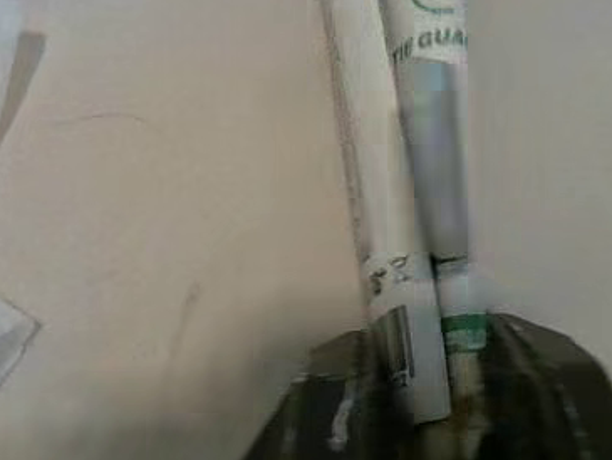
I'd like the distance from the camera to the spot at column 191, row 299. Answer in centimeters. about 11 centimeters
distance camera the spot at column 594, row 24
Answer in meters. about 0.11 meters
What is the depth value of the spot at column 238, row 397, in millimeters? about 99 millimeters
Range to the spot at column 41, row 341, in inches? about 4 inches
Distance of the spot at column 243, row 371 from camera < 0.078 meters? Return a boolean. false
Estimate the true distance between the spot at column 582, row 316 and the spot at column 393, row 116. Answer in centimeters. about 4 centimeters
